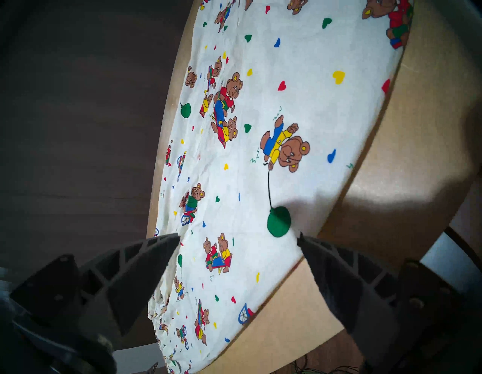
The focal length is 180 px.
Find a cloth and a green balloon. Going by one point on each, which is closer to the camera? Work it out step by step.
Cloth: pixel (307, 72), depth: about 13.3 cm
Green balloon: pixel (278, 218), depth: about 15.3 cm
Compare the depths: 13.3 < 15.3
Closer: cloth
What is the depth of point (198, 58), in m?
0.30
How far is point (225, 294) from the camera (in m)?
0.21
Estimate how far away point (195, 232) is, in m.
0.28
